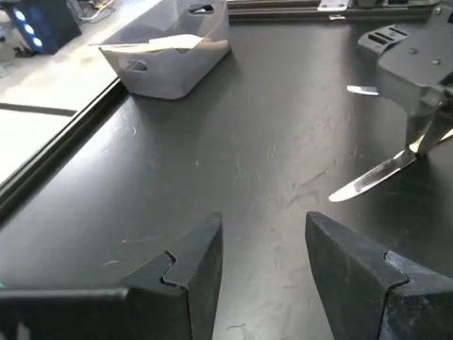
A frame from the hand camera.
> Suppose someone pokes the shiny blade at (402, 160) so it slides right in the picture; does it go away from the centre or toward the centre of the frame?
away from the centre
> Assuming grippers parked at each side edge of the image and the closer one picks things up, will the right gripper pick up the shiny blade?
yes
